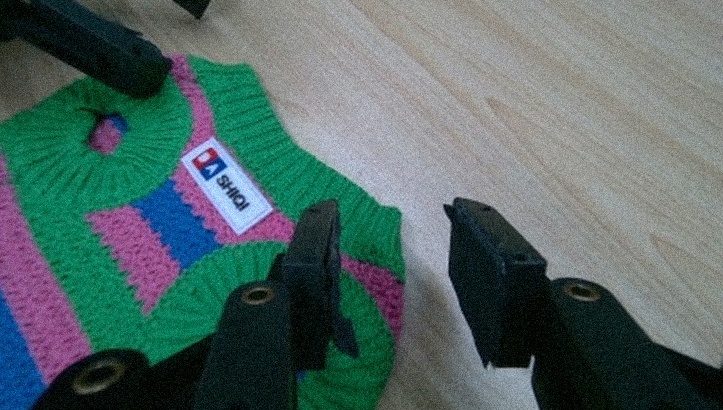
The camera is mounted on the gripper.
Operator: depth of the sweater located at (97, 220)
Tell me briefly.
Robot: Somewhere near 12.8cm.
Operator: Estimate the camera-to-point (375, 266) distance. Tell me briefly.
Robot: Point (375, 266) sits about 10.6cm away.
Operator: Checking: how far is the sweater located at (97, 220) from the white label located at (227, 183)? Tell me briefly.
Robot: My estimate is 4.4cm.
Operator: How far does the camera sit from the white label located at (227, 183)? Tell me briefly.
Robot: Close to 13.3cm.
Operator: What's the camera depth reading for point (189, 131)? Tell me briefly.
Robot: 14.4cm, roughly.
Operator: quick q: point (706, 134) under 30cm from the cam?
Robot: yes
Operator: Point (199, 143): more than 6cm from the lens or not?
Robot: yes
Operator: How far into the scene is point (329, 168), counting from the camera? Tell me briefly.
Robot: Its depth is about 13.9cm.
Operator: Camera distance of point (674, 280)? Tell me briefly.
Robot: Close to 12.2cm.
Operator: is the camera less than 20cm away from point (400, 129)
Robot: yes
